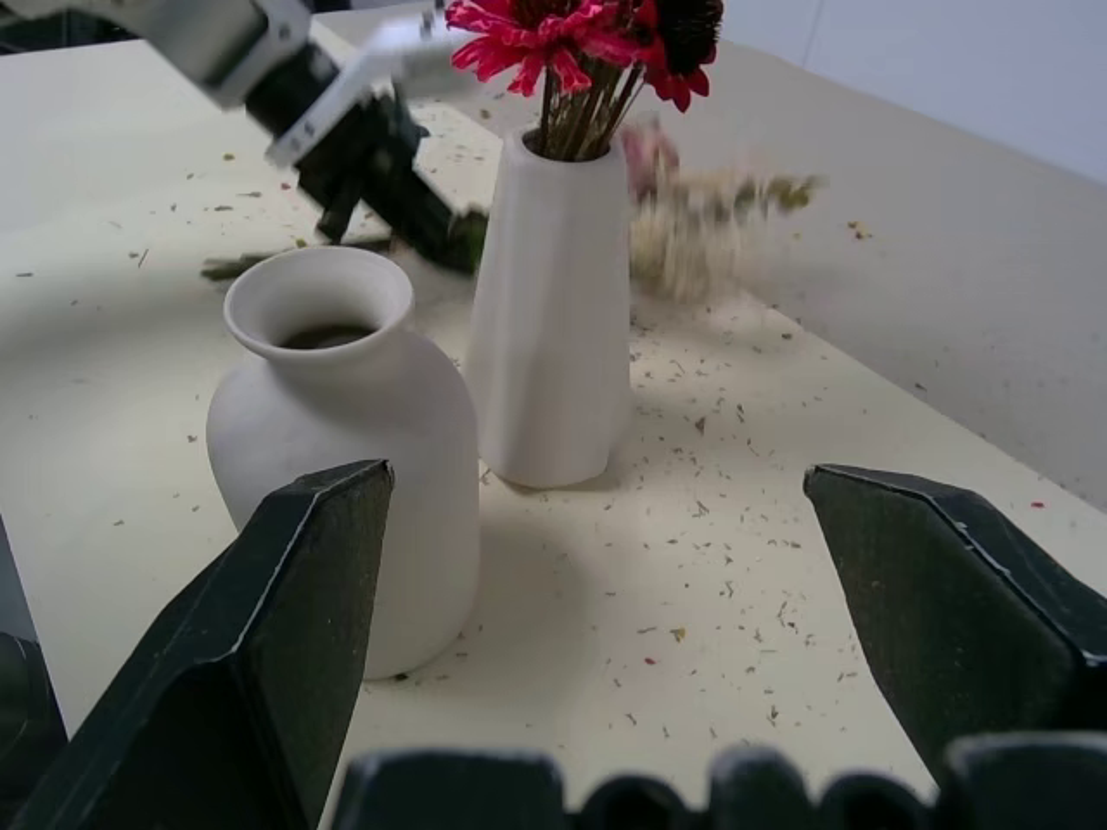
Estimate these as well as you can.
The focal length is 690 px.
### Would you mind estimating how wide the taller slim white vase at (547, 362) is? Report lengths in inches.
Somewhere near 2.3 inches.

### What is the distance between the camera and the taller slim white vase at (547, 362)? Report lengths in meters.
Its depth is about 0.259 meters.

